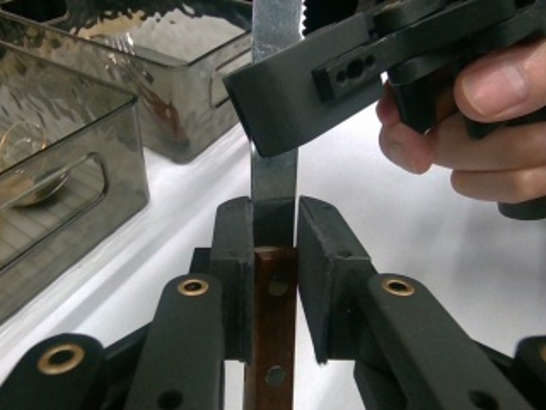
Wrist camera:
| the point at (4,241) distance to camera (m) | 0.204 |
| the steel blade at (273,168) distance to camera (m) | 0.093 |
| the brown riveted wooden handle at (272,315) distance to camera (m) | 0.090 |
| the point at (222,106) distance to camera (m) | 0.292 |
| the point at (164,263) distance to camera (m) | 0.211 |
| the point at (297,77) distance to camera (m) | 0.095 |
